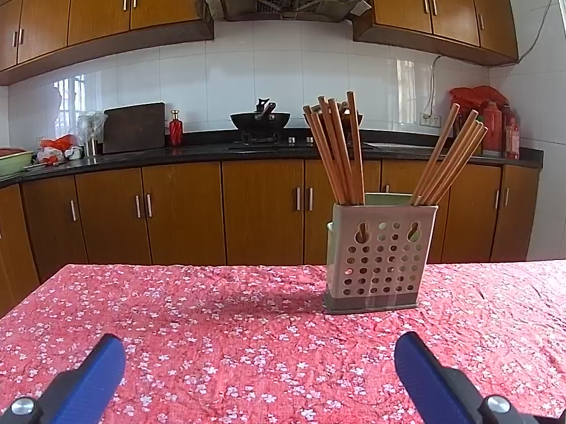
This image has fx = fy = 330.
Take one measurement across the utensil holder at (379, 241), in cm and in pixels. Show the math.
Actual size ≈ 15.6 cm
Edges: (377, 311), (383, 193)
Size in pixels = √((383 − 377)² + (311 − 193)²) = 118 px
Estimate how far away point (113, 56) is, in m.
1.741
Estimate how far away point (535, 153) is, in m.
1.468
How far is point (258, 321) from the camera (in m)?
0.399
